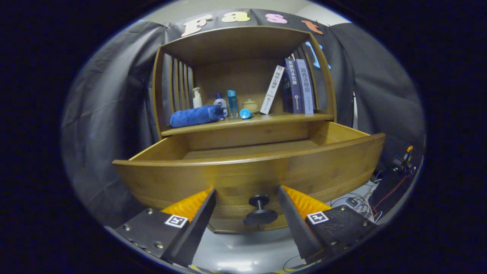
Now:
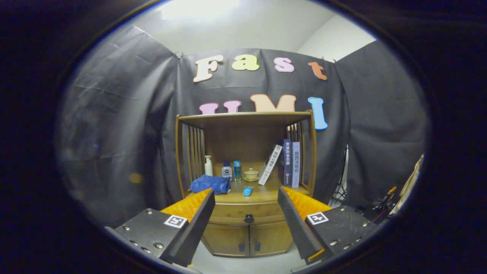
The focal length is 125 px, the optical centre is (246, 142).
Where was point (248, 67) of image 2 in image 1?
[239, 19]
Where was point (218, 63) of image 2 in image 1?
[207, 20]
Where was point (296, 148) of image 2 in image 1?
[302, 65]
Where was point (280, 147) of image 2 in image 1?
[283, 68]
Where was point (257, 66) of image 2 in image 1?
[248, 18]
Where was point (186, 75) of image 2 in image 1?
[173, 34]
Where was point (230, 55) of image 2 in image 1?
[219, 14]
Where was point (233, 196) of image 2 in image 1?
[228, 122]
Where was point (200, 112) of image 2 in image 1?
hidden
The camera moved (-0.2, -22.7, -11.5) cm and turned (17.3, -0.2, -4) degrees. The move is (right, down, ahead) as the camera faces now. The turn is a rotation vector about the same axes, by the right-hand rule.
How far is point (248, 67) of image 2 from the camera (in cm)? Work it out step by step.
Same point in image 1: (239, 19)
Lens distortion: too large to triangulate
Depth ≈ 93.5 cm
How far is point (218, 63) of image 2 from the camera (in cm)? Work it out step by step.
Same point in image 1: (207, 20)
Lens distortion: too large to triangulate
Depth ≈ 94.1 cm
